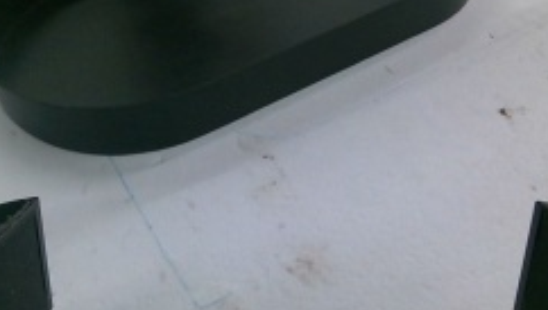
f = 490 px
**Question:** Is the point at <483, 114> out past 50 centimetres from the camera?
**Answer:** no

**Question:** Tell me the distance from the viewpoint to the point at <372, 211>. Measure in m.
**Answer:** That's 0.203 metres.

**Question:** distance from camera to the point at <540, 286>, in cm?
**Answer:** Somewhere near 9.3 centimetres.

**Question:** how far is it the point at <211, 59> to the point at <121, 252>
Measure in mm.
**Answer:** About 116 millimetres, straight-line.

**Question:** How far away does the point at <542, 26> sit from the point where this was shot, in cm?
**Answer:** That's 28.5 centimetres.

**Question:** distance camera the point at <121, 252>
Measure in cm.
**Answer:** Its depth is about 18.7 centimetres.

